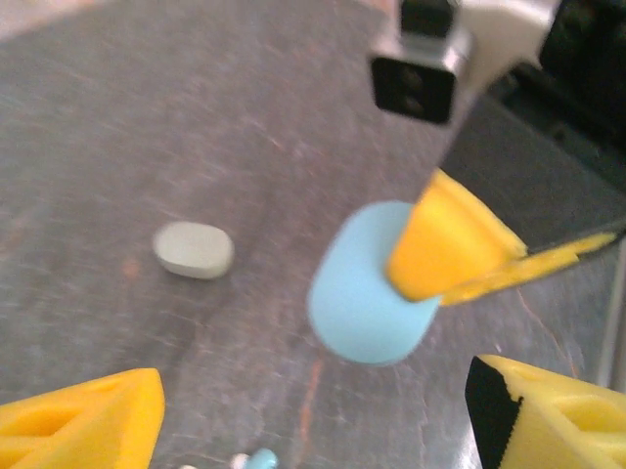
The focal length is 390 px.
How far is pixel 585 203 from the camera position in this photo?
0.11m

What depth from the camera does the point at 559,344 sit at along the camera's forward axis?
325mm

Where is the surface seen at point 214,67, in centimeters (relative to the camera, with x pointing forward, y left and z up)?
(47.1, 11.5, 20.7)

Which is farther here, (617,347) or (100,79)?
(100,79)

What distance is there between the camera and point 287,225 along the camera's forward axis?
1.162ft

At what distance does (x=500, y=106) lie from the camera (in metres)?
0.12

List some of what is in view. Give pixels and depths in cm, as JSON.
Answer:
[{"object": "grey-green case", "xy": [194, 251], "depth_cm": 29.8}]

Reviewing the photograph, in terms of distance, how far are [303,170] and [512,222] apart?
0.30 metres

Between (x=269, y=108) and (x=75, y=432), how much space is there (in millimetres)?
418

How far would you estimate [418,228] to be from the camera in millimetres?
118

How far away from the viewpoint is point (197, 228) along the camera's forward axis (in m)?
0.31

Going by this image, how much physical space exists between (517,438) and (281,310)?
24.5 cm

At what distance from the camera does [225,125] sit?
417mm

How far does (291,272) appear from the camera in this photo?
0.33 metres

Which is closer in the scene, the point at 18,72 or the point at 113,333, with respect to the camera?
the point at 113,333

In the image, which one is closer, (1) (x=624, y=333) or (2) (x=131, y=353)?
(2) (x=131, y=353)

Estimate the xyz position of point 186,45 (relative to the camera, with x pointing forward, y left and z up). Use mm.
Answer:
(490, 156, 244)

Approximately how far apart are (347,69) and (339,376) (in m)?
0.40
